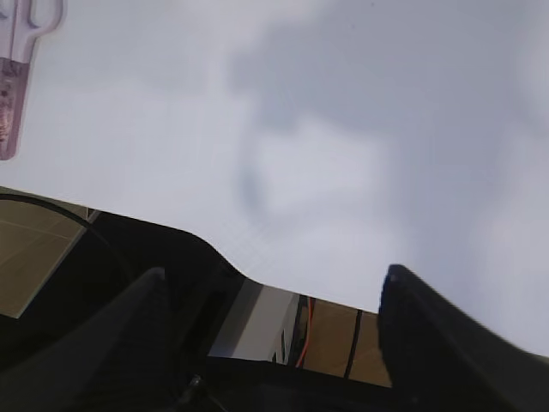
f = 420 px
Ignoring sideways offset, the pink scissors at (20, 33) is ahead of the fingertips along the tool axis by 19.3 cm.
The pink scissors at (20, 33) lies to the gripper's left.
